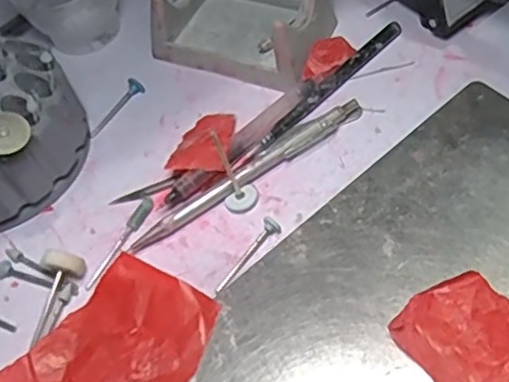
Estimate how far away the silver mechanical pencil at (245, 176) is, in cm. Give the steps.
Opposite edges: (128, 249), (357, 103)
True size across the line of sight ≈ 14.1 cm
Apparent size = √((357 − 128)² + (249 − 103)²) = 272 px
Focal length ≈ 650 px
Distance from the camera = focal length × true size ÷ apparent size = 650 × 14.1 ÷ 272 = 33.7 cm
